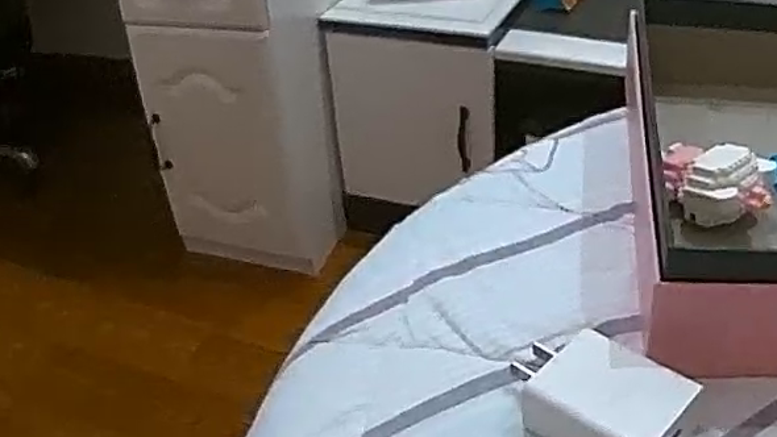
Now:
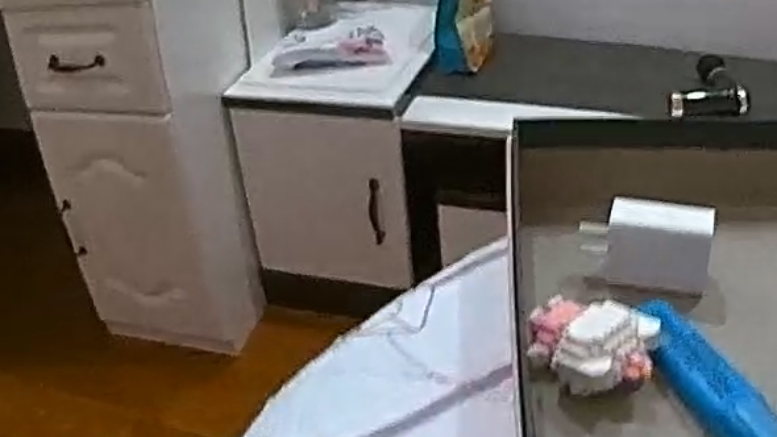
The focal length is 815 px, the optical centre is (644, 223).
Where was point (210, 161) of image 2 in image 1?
[302, 83]
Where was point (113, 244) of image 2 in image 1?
[199, 159]
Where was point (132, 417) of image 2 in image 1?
[204, 330]
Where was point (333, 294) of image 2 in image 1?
hidden
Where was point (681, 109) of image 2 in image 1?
hidden
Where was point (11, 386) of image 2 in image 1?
[83, 296]
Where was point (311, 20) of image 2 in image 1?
out of view
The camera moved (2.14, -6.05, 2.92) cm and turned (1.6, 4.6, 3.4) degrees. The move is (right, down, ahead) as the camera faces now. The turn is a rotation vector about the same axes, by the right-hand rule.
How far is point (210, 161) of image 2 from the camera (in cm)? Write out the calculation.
Match in image 1: (302, 83)
Lens distortion: too large to triangulate
Estimated depth ~ 114.8 cm
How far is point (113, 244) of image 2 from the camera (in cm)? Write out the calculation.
Match in image 1: (199, 159)
Lens distortion: too large to triangulate
Estimated depth ~ 114.6 cm
